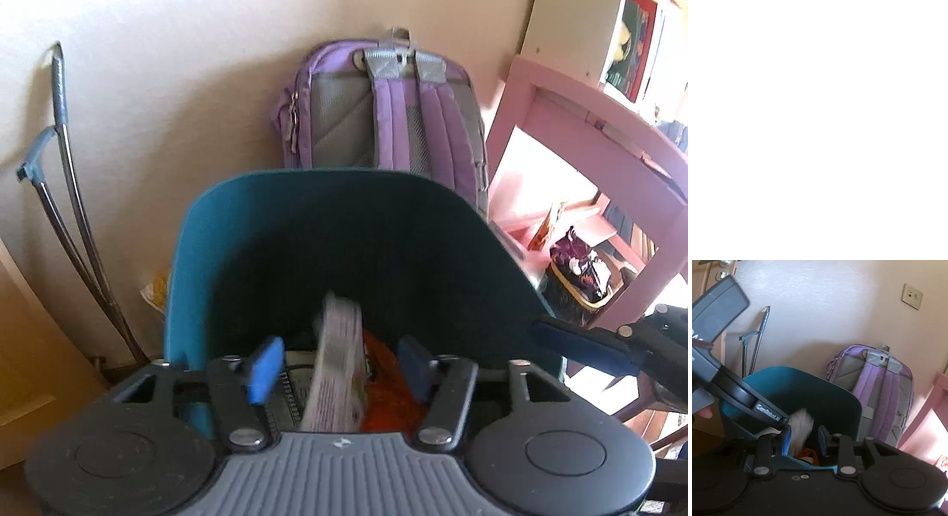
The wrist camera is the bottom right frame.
[request] How distant is the spot at pixel column 755, row 398 from the red bag at column 808, row 453? I need it in millimetres.
[reply] approximately 357 mm
[request] Camera distance of the red bag at column 808, row 453? I need it in millimetres.
[reply] approximately 410 mm
[request] Checking: how far is the bin at column 828, row 402 from my camera right now? I need it in millimetres.
[reply] approximately 352 mm
[request] How much further from the camera does the spot at pixel column 905, row 323 appear to be than the spot at pixel column 730, row 465? I need it in millimetres.
[reply] approximately 408 mm
